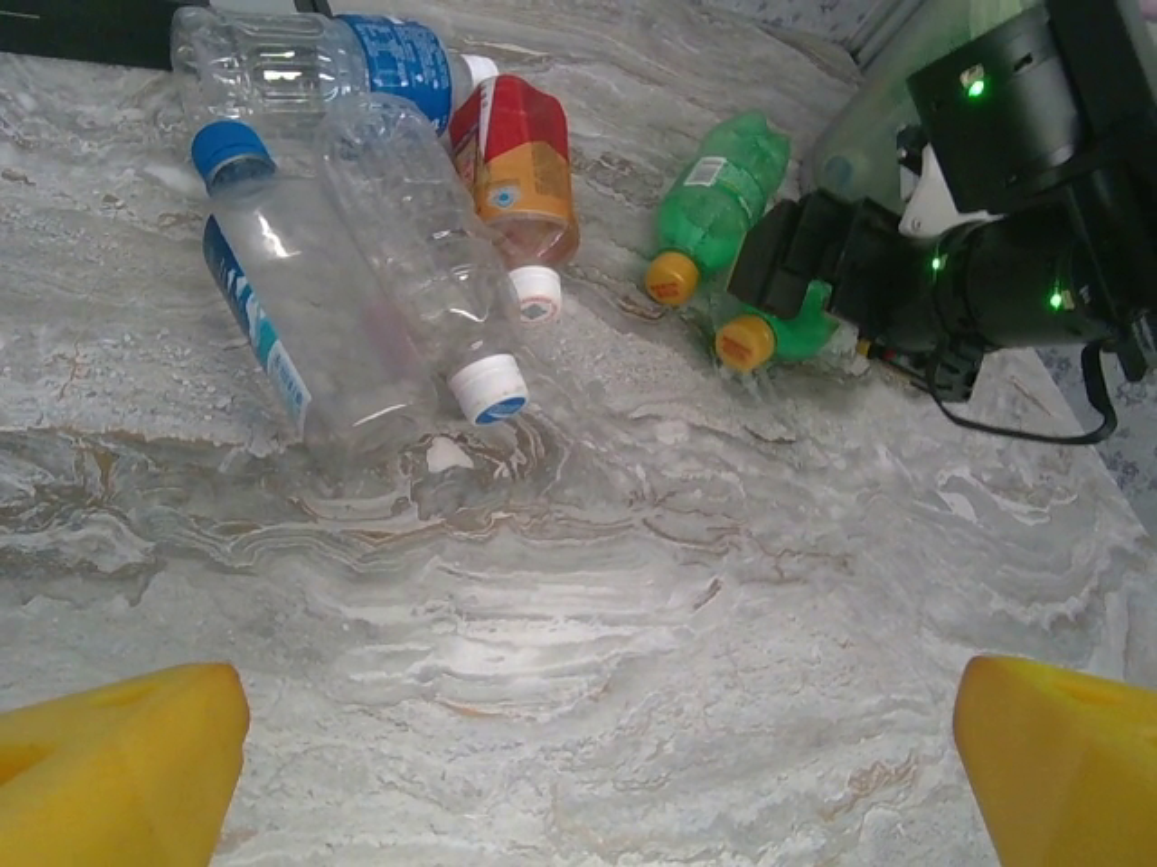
(1) Would a robot that believes the blue-labelled bottle located at (x=331, y=342) is further right than the green bottle located at (x=716, y=199) in this view be mistaken?
Solution: yes
(2) If the camera fired its flash, would the green bottle located at (x=716, y=199) catch more of that light than the blue-labelled bottle located at (x=331, y=342)?
Solution: no
(3) Does a rightward nudge carry the blue cap located at (x=226, y=139) toward the centre or away from the centre of the image?
Solution: toward the centre
(4) If the image were flipped top-to-bottom, would the green bottle located at (x=716, y=199) lie to the right or left of the blue cap located at (x=226, y=139)?
Solution: right
(5) When painting this scene from back to front, would the blue-labelled bottle located at (x=331, y=342) be painted before the green bottle located at (x=716, y=199)?
Solution: no
